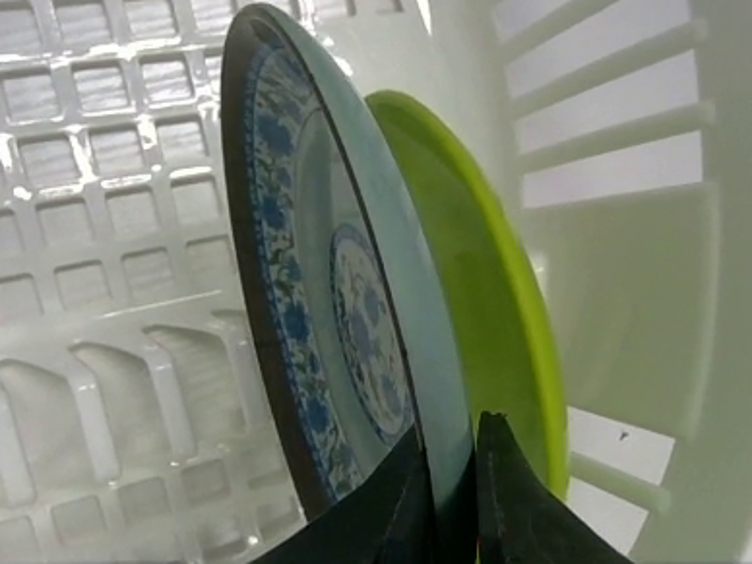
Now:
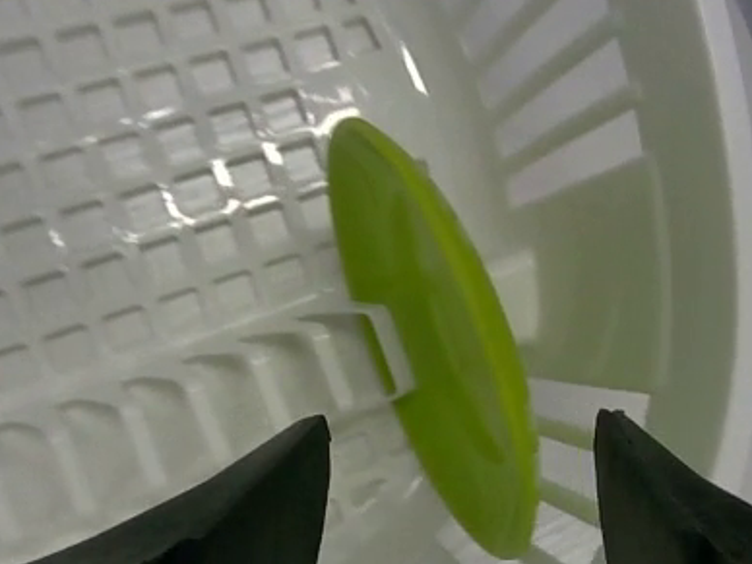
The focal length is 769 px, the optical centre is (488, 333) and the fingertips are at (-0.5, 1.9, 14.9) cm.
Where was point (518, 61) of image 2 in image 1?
[562, 53]
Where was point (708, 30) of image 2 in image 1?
out of view
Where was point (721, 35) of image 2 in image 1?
out of view
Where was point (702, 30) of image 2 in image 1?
out of view
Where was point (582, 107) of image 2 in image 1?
[634, 117]
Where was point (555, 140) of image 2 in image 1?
[592, 146]
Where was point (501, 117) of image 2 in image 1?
[528, 109]
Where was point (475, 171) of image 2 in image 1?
[491, 162]
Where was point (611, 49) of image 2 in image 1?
[684, 60]
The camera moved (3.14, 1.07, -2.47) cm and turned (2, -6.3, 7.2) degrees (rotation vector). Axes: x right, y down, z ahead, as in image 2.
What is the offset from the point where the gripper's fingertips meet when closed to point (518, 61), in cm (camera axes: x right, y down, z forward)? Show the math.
In image 1: (562, 53)
Lens distortion: small
With the camera's turn undone = (562, 53) rotated by (-2, 6.3, -7.2) degrees = (613, 67)
Disparity in x = 613 - 518 = 95 px
Pixels from centre = 613 - 488 = 125 px
Depth = (focal length × move right - pixels from centre × move ahead) / disparity = (769 × 3.14 - 125 × (-2.47)) / 95 = (2414.66 - (-308.75)) / 95 = 2723.41 / 95 = 28.7 cm
Right of the camera = (x - centre x) × depth / focal length = (518 - 488) × 28.7 / 769 = 1.1 cm
Down from the camera = (y - centre y) × depth / focal length = (61 - 333) × 28.7 / 769 = -10.2 cm
From the fingertips = (right, down, depth) - fingertips = (1.1, -10.2, 28.7) - (-0.5, 1.9, 14.9) = (1.6, -12.1, 13.8) cm
Between the fingers? no
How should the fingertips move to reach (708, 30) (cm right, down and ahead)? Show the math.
In image 1: out of view, so can't triangulate
Depth by eye ≈ 20.5 cm
Right of the camera = (x - centre x) × depth / focal length = (708 - 488) × 20.5 / 769 = 5.9 cm
Down from the camera = (y - centre y) × depth / focal length = (30 - 333) × 20.5 / 769 = -8.1 cm
From the fingertips = (right, down, depth) - fingertips = (5.9, -8.1, 20.5) - (-0.5, 1.9, 14.9) = (6.4, -10.0, 5.6) cm
Between the fingers? no
